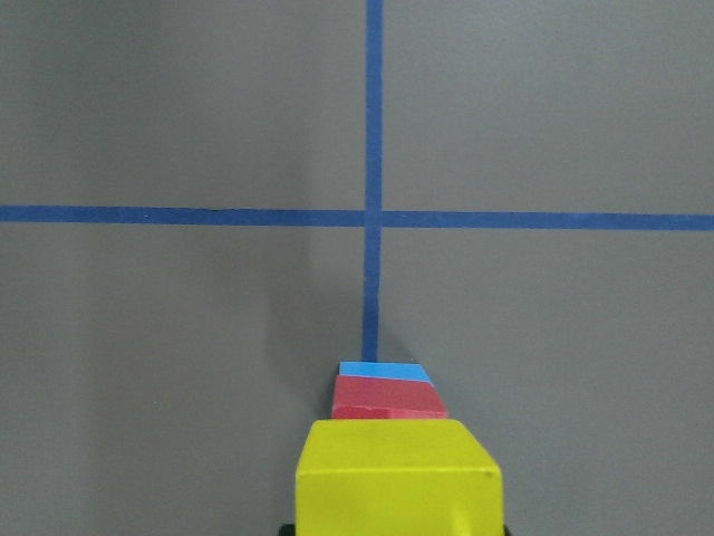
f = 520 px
**What's the distance to point 675,193 from the camera position?**
312 millimeters

**Is point 167,173 out past 140 millimeters from the camera?**
yes

**Checking: how far is point 183,401 from my camera right now?**
315 millimeters

**Tell me if point 359,322 is nearer to the camera than 210 millimeters.**
no

**Give the 3D distance separating point 183,401 and point 359,322.**
118 millimeters

**Work out how far point 497,111 is from point 707,513.**
285 millimeters

**Any idea how far point 675,193 is from point 697,104?**
55 millimeters

